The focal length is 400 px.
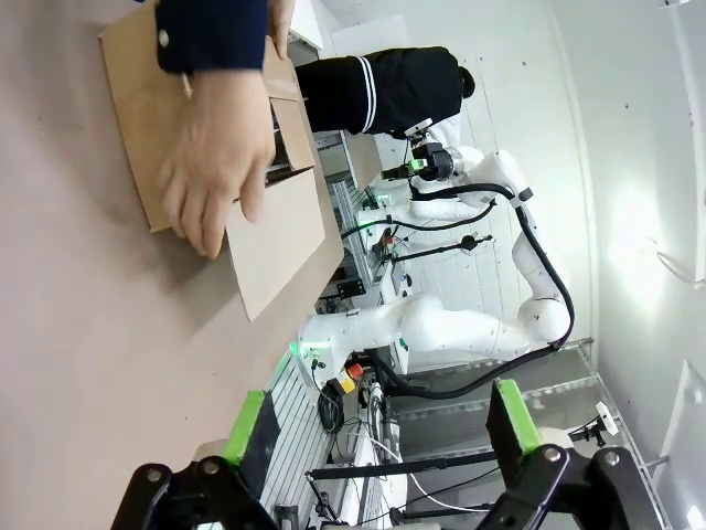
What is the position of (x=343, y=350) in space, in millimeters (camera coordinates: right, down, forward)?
(-47, 175, 1057)

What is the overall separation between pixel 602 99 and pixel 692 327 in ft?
6.010

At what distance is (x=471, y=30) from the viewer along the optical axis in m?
2.727

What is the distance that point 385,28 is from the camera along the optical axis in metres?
2.102

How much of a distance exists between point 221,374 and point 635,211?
10.332 feet

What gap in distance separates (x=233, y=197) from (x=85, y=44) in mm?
259

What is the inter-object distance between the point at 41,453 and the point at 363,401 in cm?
118.4

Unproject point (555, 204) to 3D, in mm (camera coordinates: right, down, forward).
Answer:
(1754, -725, 3264)

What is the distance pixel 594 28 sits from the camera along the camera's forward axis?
7.185 ft

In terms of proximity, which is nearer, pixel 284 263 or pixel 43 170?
pixel 43 170

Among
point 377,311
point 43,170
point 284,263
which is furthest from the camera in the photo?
point 377,311

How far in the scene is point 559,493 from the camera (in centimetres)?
8.5

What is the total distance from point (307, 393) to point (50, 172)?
2.915 ft

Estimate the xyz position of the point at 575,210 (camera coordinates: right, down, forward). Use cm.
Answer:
(196.8, -68.8, 326.6)

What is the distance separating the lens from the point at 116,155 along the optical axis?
355 mm

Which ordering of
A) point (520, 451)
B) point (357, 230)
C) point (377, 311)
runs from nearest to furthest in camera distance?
point (520, 451) → point (377, 311) → point (357, 230)

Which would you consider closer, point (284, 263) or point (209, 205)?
point (209, 205)

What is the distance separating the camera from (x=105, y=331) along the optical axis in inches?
12.35

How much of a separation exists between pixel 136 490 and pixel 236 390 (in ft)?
1.513

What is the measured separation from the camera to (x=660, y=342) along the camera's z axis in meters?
2.517

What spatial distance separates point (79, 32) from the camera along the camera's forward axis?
11.38 inches

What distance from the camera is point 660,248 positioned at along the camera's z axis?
2.321 meters

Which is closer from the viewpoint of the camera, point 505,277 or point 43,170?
point 43,170
